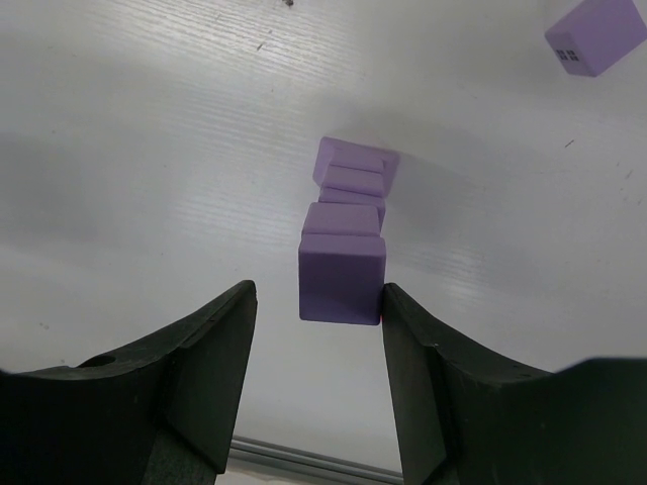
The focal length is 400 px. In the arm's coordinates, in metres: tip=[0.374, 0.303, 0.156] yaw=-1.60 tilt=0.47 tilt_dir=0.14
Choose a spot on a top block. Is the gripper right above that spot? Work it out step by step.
Top block: pixel (342, 278)
Spot straight below the gripper: (316, 290)
Gap right in the picture ≈ 0.010 m
Gap up in the picture ≈ 0.009 m
Picture right, in the arm's axes = (cos(yaw), sin(yaw)) = (cos(-1.60), sin(-1.60)) = (-0.029, -1.000)
Picture up, in the arm's axes = (-sin(yaw), cos(yaw)) = (1.000, -0.029)
Move = gap right * picture right + gap up * picture up = 0.010 * (-0.029, -1.000) + 0.009 * (1.000, -0.029) = (0.009, -0.010) m
Goal = tip + move = (0.374, 0.303) + (0.009, -0.010) = (0.383, 0.293) m
Distance to move = sqrt(0.009^2 + (-0.010)^2) = 0.013 m
Lined up (within 0.02 m)? 0.013 < 0.02, so yes
